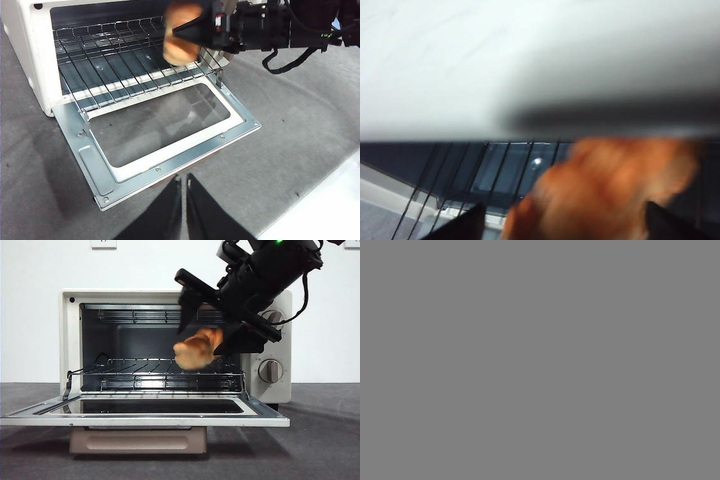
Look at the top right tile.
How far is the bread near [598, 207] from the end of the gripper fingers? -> About 16 millimeters.
